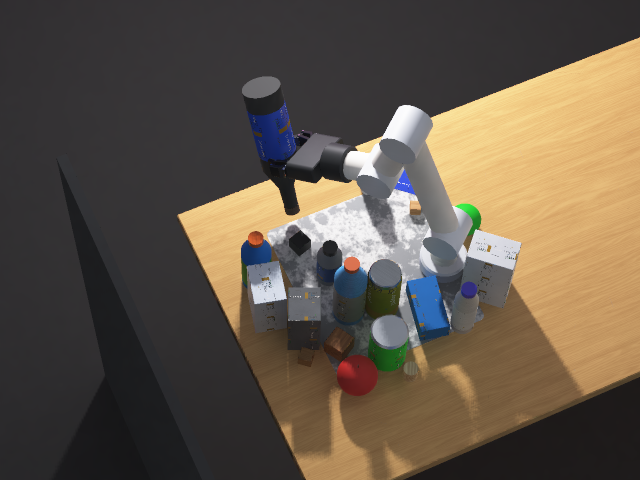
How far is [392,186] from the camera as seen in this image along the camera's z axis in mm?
3157

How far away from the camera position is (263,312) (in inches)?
127.05

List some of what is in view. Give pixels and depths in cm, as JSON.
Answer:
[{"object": "bottle", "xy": [465, 308], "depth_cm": 321.4}, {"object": "box", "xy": [267, 296], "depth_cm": 319.9}]

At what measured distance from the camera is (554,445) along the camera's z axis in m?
3.866

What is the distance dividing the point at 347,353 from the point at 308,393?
112 mm

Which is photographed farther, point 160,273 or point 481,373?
point 160,273

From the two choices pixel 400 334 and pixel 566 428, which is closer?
pixel 400 334

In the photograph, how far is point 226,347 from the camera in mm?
3970

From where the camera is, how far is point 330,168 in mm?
3207

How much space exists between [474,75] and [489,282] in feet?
3.979

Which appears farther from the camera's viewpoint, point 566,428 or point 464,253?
point 566,428

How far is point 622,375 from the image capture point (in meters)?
3.273

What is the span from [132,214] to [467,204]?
1073 mm

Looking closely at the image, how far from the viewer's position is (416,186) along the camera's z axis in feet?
10.262

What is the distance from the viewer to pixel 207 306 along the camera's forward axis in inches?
158.33

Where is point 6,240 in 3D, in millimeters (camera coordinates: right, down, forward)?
(-767, 1, 4098)

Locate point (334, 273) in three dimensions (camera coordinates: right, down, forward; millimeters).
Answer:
(29, 66, 3312)

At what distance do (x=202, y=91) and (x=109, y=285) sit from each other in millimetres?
1372
